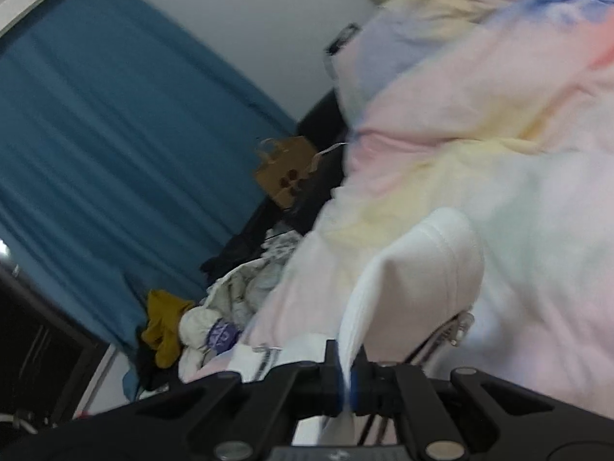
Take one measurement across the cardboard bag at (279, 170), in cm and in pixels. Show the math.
Physical span: about 27.8 cm
Edge pixels: (267, 193), (298, 136)
Apparent span = sqrt((298 - 267)^2 + (193 - 136)^2) = 65 px
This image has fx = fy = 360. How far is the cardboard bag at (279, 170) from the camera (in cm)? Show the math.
Depth = focal length * physical span / apparent span = 360 * 27.8 / 65 = 154.0 cm
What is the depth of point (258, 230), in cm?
160.8
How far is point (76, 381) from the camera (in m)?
1.304
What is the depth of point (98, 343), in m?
1.387
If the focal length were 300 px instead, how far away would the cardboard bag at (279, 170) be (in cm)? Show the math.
Depth = focal length * physical span / apparent span = 300 * 27.8 / 65 = 128.3 cm
